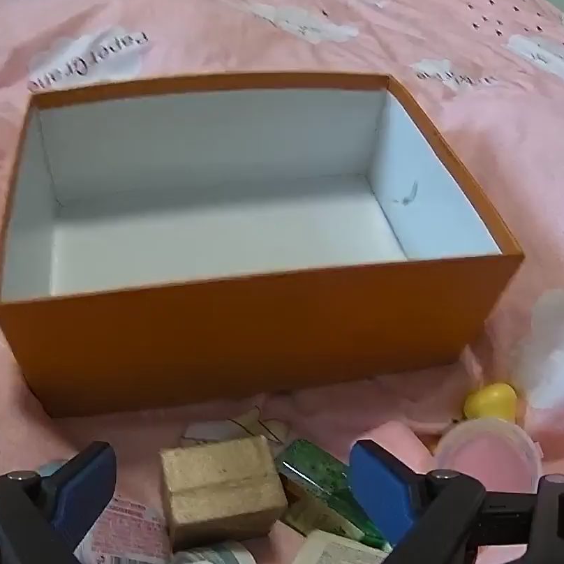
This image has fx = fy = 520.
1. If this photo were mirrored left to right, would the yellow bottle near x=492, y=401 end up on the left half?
yes
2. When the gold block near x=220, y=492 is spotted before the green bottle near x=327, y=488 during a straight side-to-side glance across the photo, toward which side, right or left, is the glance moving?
right
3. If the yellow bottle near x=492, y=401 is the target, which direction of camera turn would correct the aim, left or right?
right
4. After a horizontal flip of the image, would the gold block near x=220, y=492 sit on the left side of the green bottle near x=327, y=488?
no
